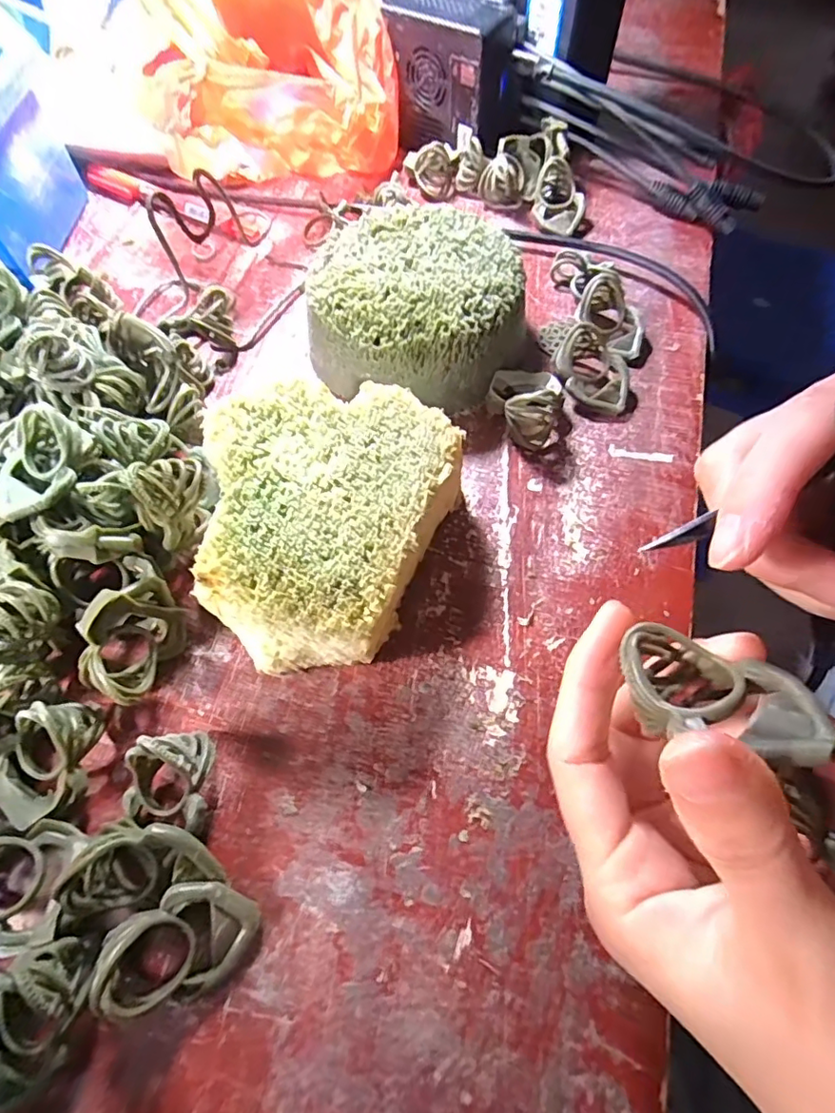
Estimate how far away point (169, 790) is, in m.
0.16
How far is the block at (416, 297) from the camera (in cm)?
26.7
